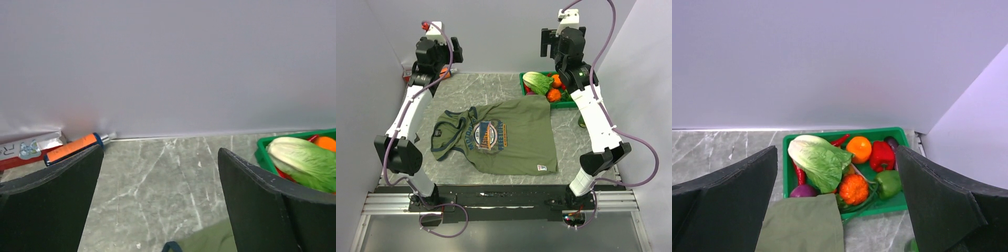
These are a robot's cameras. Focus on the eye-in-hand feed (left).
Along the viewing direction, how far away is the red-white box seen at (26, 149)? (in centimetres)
Estimated at 50.3 centimetres.

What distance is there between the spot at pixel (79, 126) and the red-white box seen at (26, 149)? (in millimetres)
Roughly 137 millimetres.

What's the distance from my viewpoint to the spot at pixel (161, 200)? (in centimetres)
It's roughly 50.6 centimetres from the lens.

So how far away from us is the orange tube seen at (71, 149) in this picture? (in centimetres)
About 50.3 centimetres from the camera.

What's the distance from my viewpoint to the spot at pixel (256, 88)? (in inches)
Approximately 19.1 inches.

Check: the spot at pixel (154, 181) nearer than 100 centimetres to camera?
Yep.

